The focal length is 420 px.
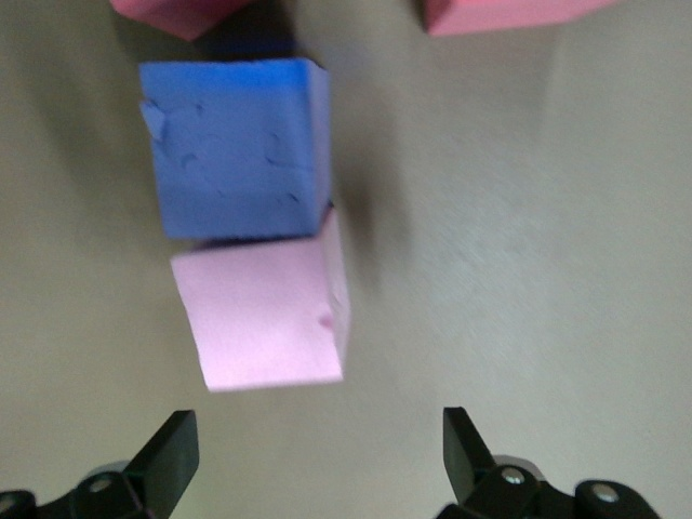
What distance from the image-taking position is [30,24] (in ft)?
0.62

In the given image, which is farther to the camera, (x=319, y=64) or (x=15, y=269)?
(x=15, y=269)

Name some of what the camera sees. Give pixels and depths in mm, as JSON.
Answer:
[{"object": "pink cube", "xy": [265, 314], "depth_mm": 160}, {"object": "purple cube", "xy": [236, 148], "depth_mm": 146}]

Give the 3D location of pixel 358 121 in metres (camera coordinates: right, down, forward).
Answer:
(0.005, -0.066, 0.197)

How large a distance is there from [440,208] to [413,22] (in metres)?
0.09

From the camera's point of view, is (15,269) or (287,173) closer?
(287,173)

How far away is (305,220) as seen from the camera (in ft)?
0.50

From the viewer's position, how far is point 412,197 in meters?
0.21

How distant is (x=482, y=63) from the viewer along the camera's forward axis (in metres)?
0.19

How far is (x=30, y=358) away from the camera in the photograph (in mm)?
248

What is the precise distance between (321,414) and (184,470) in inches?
4.92

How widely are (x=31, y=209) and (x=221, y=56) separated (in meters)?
0.13

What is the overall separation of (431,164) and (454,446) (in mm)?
127

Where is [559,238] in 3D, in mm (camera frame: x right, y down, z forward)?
(107, -12, 212)

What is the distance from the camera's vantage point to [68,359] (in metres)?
0.25

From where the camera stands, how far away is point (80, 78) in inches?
7.68

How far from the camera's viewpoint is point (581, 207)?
0.21 m

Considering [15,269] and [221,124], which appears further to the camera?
[15,269]
